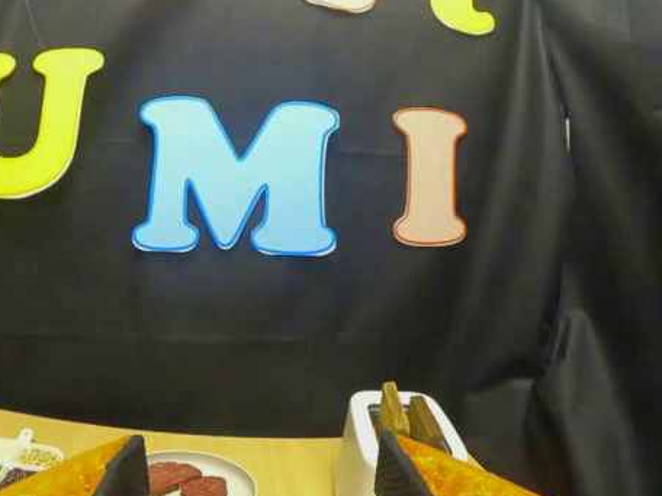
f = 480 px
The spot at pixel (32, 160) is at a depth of 66.7 centimetres.
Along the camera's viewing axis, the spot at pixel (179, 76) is 75.8 centimetres out.
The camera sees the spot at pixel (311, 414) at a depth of 83.2 centimetres.
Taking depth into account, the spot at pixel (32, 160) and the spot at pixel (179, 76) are 31.1 centimetres apart.
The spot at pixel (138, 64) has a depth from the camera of 73.4 centimetres.
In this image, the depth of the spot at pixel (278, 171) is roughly 80.4 centimetres.
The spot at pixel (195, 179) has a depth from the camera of 76.3 centimetres.
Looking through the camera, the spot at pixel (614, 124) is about 84.1 centimetres away.
